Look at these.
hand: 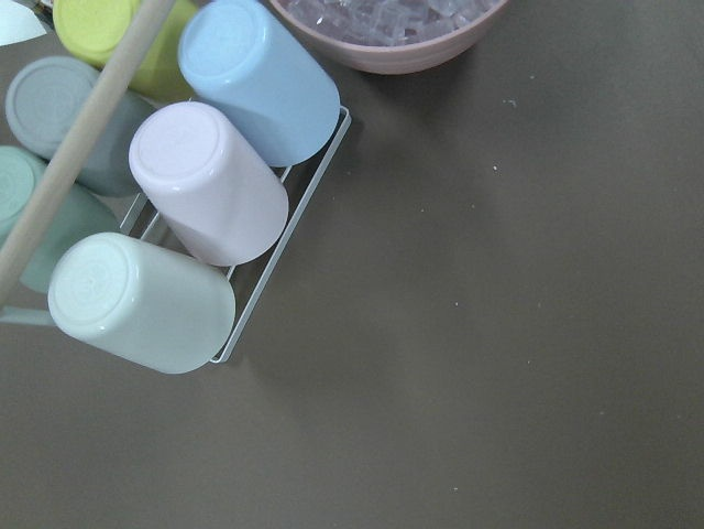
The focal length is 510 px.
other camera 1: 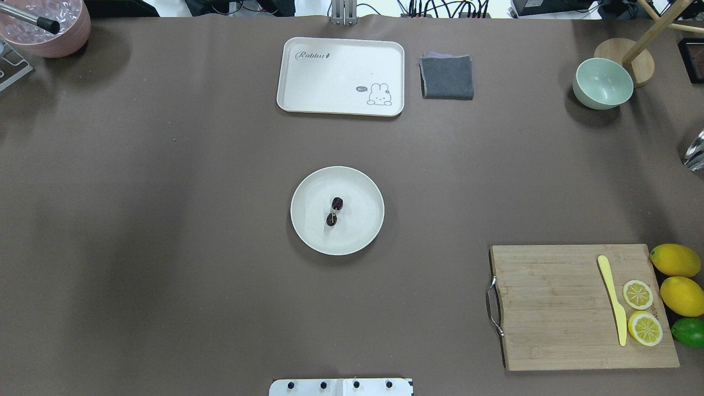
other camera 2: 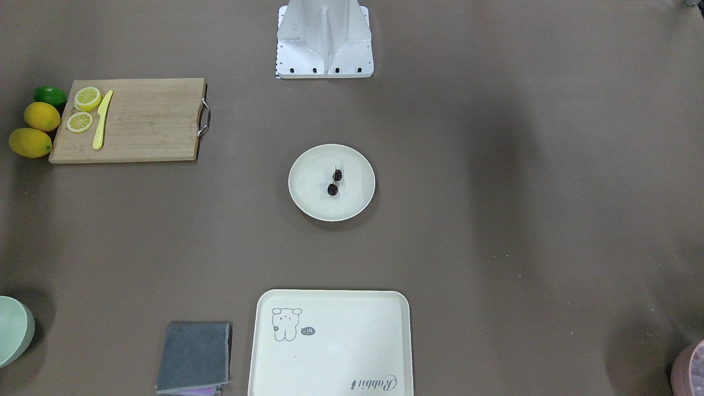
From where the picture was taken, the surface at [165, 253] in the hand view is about 28.6 cm away.
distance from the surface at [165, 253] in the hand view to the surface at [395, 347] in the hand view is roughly 18.6 cm
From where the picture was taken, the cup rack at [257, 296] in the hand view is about 41.1 cm away.
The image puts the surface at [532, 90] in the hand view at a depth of 40.4 cm.
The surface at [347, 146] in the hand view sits 42.0 cm from the camera.
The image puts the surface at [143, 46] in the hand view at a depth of 26.9 cm.
